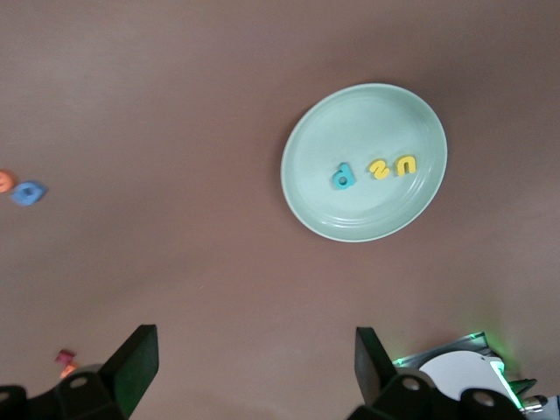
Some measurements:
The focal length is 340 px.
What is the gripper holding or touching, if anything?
Nothing that can be seen
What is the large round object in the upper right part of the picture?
It is a pale green-blue plate.
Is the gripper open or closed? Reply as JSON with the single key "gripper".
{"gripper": "open"}
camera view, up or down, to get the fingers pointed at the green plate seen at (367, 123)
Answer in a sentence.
I'd say up.
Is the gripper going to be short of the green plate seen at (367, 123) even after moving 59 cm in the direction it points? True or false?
false
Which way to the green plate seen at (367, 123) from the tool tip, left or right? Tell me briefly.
Right for the green plate seen at (367, 123).
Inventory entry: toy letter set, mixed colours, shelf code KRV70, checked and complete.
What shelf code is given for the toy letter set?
The shelf code is KRV70.
